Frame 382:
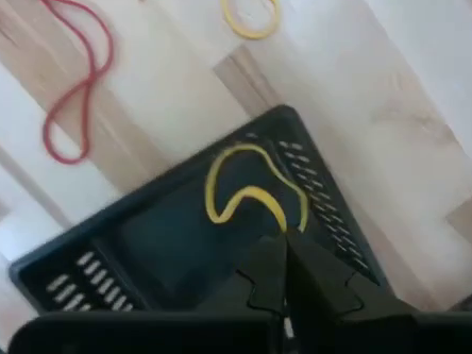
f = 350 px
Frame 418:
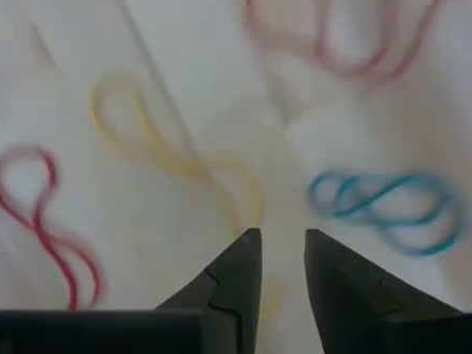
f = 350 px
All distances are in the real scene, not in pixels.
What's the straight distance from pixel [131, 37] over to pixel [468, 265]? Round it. 8 in.
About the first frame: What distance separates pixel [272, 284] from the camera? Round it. 3 in.
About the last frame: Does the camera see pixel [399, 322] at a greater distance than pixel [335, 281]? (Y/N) N.
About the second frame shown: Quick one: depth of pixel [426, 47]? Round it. 6 in.
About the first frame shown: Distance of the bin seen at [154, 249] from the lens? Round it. 9 in.
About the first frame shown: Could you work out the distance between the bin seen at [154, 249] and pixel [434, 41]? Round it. 8 in.
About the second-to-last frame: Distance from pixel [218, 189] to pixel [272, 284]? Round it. 6 in.
